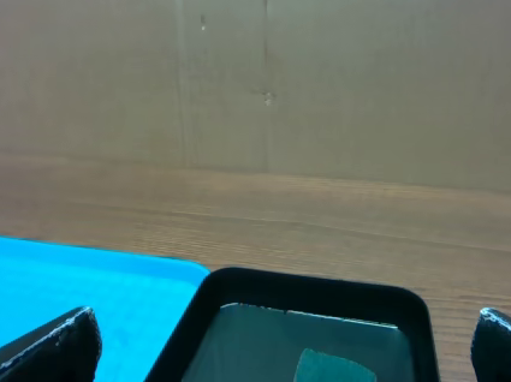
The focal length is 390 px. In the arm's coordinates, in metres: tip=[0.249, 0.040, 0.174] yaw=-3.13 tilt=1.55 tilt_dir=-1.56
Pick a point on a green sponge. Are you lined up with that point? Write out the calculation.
Green sponge: at (333, 380)
Spot straight below the gripper: below the picture
Offset right in the picture ~ 0.032 m
Offset up in the picture ~ 0.107 m
Picture right, in the arm's axes = (cos(yaw), sin(yaw)) = (cos(-3.13), sin(-3.13)) = (-1.000, -0.012)
Picture up, in the arm's axes = (-sin(yaw), cos(yaw)) = (0.012, -1.000)
Move = offset right * picture right + offset up * picture up = 0.032 * (-1.000, -0.012) + 0.107 * (0.012, -1.000) = (-0.031, -0.107) m
New position = tip + move = (0.249, 0.040) + (-0.031, -0.107) = (0.218, -0.067) m
Distance to move = sqrt((-0.031)**2 + (-0.107)**2) = 0.111 m
Lined up (within 0.02 m)? 0.111 >= 0.02, so no
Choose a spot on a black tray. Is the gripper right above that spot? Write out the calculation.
Black tray: at (261, 314)
Spot straight below the gripper: below the picture
Offset right in the picture ~ -0.023 m
Offset up in the picture ~ 0.195 m
Picture right, in the arm's axes = (cos(yaw), sin(yaw)) = (cos(-3.13), sin(-3.13)) = (-1.000, -0.012)
Picture up, in the arm's axes = (-sin(yaw), cos(yaw)) = (0.012, -1.000)
Move = offset right * picture right + offset up * picture up = -0.023 * (-1.000, -0.012) + 0.195 * (0.012, -1.000) = (0.025, -0.195) m
New position = tip + move = (0.249, 0.040) + (0.025, -0.195) = (0.274, -0.155) m
Distance to move = sqrt(0.025**2 + (-0.195)**2) = 0.197 m
Lined up (within 0.02 m)? 0.197 >= 0.02, so no
